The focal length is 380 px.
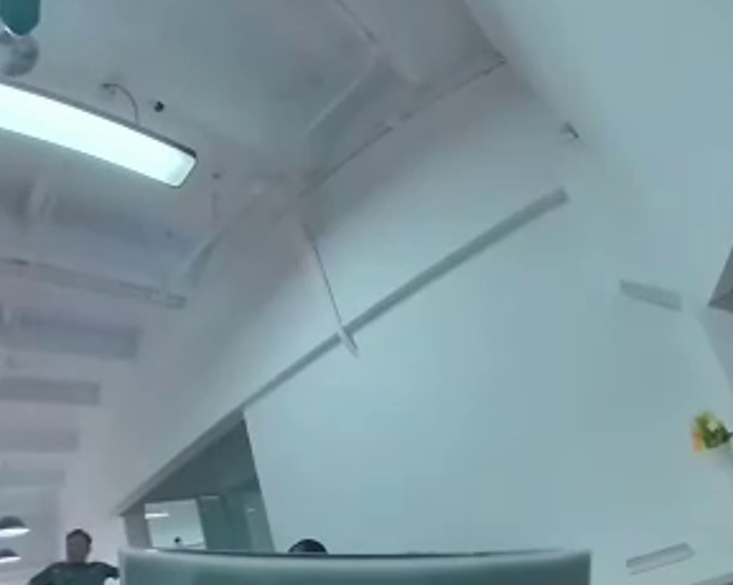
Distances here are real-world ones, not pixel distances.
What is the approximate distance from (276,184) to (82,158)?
1.195 meters

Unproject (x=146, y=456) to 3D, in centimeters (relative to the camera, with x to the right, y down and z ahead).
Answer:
(-221.0, 147.3, 323.0)

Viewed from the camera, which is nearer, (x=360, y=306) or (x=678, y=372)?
(x=678, y=372)

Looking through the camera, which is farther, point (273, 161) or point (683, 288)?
point (273, 161)

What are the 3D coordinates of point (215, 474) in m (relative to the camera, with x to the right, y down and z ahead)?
(-1.708, 1.905, 3.714)

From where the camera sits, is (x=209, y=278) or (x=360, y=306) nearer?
(x=360, y=306)

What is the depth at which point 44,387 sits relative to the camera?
12.787 feet

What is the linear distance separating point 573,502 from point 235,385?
7.104 ft

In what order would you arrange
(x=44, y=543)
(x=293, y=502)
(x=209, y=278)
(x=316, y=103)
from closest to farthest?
(x=293, y=502) → (x=316, y=103) → (x=209, y=278) → (x=44, y=543)

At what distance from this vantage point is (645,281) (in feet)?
3.832

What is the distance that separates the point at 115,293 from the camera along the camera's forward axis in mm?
2998

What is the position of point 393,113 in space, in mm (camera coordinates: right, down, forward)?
(144, -1004, 2217)

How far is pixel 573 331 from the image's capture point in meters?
1.394

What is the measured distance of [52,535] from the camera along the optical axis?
166.57 inches

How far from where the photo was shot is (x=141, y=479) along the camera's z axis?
322.8cm

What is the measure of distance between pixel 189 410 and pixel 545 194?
2.824 meters

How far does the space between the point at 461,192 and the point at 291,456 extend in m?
1.693

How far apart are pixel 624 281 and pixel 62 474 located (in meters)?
7.428

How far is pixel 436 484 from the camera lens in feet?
4.965

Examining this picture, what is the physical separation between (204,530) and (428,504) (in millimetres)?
3987

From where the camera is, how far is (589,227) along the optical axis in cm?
148.7

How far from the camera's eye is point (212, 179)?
8.355 feet

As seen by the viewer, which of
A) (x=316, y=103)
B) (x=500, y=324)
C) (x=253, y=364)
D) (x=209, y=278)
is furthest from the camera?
(x=209, y=278)
